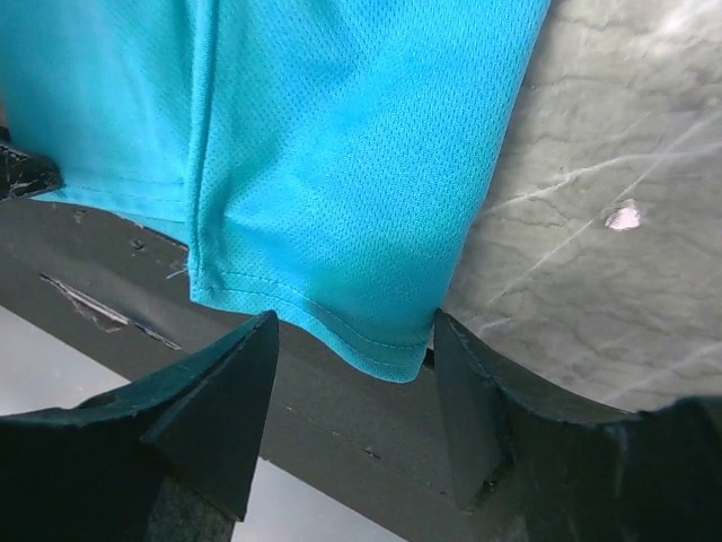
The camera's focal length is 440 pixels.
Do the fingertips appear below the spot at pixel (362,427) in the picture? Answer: no
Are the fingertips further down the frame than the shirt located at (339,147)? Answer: yes
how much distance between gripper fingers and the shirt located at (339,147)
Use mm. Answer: 58 millimeters
